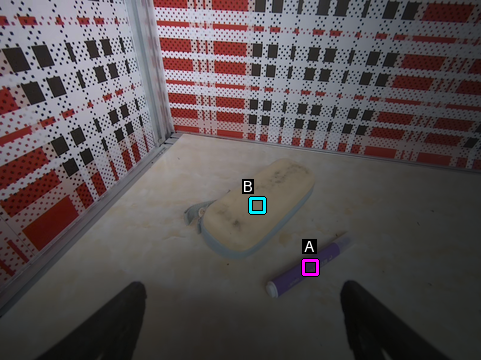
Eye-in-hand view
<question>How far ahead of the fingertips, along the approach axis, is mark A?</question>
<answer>about 9.3 cm</answer>
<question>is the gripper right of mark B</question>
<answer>no</answer>
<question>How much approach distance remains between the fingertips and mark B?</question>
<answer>about 13.7 cm</answer>
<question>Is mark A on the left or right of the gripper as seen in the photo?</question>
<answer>right</answer>
